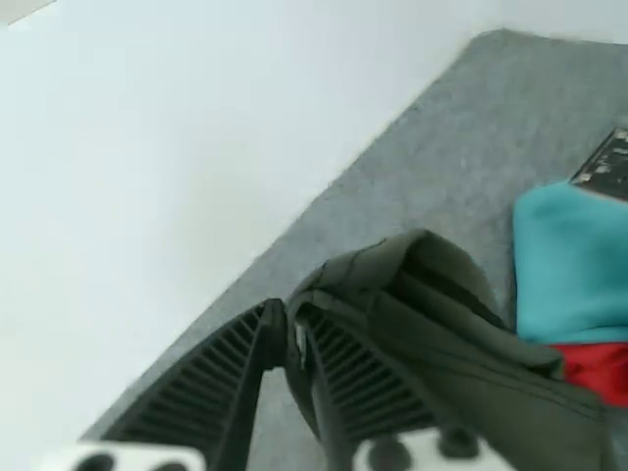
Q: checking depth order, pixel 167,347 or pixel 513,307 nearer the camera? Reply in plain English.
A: Pixel 513,307 is closer to the camera.
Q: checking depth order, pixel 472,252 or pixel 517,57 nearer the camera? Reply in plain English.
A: Pixel 472,252 is closer to the camera.
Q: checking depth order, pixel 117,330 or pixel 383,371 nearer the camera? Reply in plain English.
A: Pixel 383,371 is closer to the camera.
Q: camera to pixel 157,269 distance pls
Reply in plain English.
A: It's about 47.0 cm away.
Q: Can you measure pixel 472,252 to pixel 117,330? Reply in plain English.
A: My estimate is 37.5 cm.
